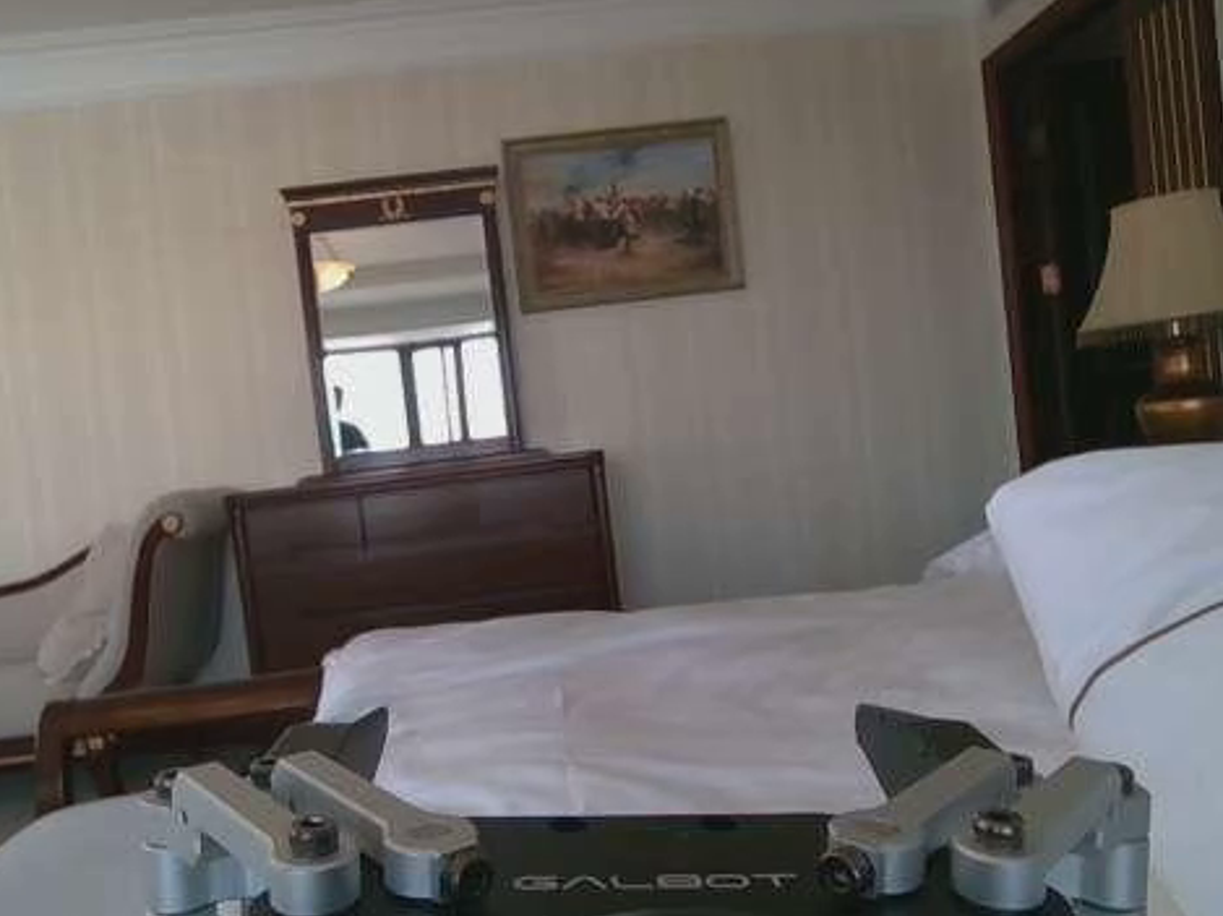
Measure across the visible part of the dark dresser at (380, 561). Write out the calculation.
Actual size ≈ 113.4 cm
Endpoints: (242, 582), (608, 529)
Size in the image = √((608 - 242)² + (582 - 529)²) = 370 px
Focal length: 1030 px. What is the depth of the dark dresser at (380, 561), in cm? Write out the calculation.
Distance from the camera = focal length · actual size / size in the image = 1030 · 113.4 / 370 = 315.7 cm
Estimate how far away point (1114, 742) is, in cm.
59.5
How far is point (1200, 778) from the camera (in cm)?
52.7
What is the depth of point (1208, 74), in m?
2.564
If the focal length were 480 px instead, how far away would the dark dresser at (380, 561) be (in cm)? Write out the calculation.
Distance from the camera = focal length · actual size / size in the image = 480 · 113.4 / 370 = 147.1 cm
